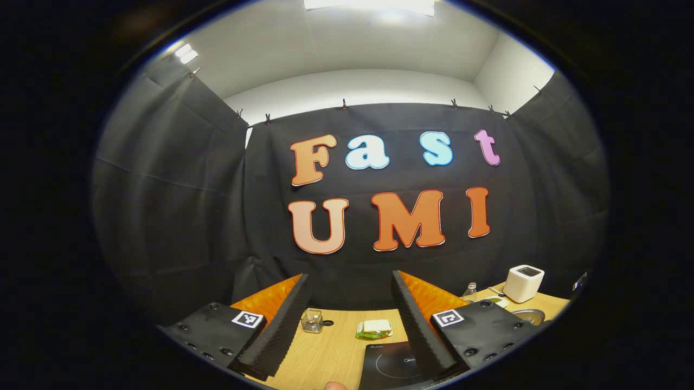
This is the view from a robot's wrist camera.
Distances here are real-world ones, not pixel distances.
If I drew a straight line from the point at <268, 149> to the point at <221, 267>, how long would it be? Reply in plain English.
The estimated distance from the point at <221, 267> to the point at <268, 149> is 78.9 centimeters.
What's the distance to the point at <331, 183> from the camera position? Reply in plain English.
The camera sees the point at <331, 183> at a depth of 83.7 centimeters.
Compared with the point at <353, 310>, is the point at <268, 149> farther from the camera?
yes
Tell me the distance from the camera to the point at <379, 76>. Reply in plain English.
In camera coordinates, the point at <379, 76> has a depth of 163.1 centimeters.
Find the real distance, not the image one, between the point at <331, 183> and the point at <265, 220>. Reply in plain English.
The vector from the point at <331, 183> to the point at <265, 220> has a length of 42.2 centimeters.
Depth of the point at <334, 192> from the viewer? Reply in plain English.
The distance from the camera to the point at <334, 192> is 82.5 centimeters.
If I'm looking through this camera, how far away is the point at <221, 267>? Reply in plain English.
The range from the camera to the point at <221, 267> is 54.7 centimeters.
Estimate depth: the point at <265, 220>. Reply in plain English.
Relative to the camera, the point at <265, 220> sits at a depth of 85.8 centimeters.
